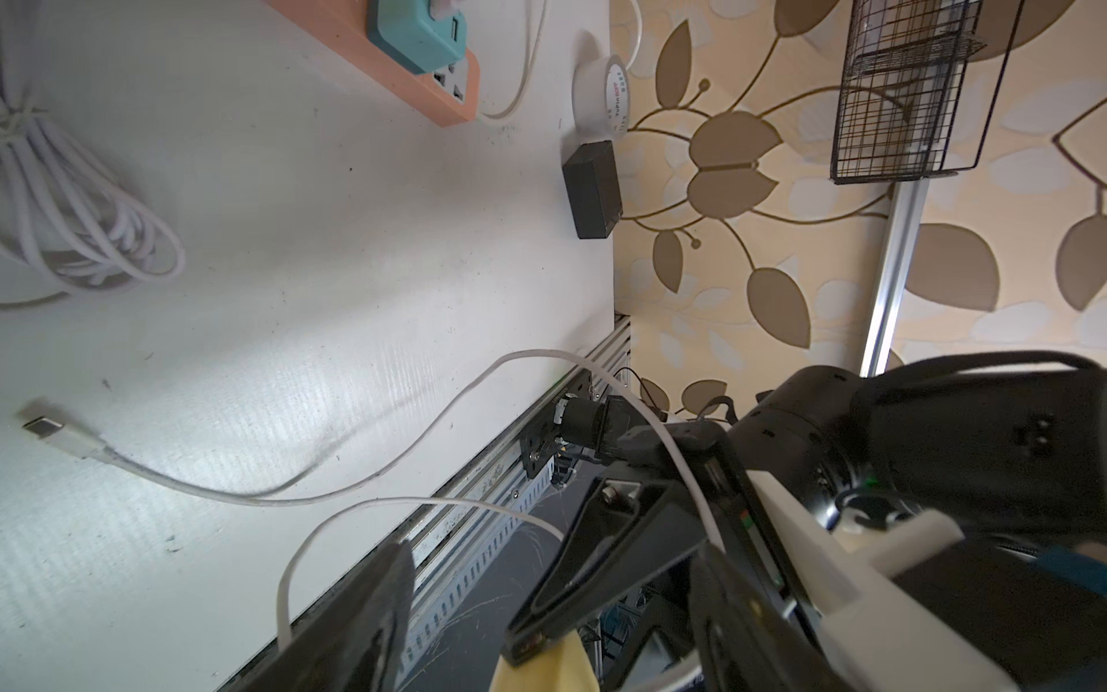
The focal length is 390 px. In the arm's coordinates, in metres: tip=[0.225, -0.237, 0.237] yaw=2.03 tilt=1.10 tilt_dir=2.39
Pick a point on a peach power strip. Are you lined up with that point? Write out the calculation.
Peach power strip: pixel (417, 90)
Going straight down, the gripper lands at: (176, 417)
Offset right in the picture ≈ 0.140 m
Offset up in the picture ≈ 0.192 m
Picture right, in the arm's axes = (cos(yaw), sin(yaw)) = (cos(2.03), sin(2.03)) = (-0.443, 0.896)
Picture up, in the arm's axes = (-sin(yaw), cos(yaw)) = (-0.896, -0.443)
Move = offset right · picture right + offset up · picture up = 0.140 · (-0.443, 0.896) + 0.192 · (-0.896, -0.443) = (-0.234, 0.040) m
Goal = tip + move = (0.225, -0.237) + (-0.234, 0.040) = (-0.009, -0.197) m
Length of the move = √((-0.234)² + 0.040²) = 0.237 m
Lined up (within 0.02 m)? 0.237 ≥ 0.02, so no
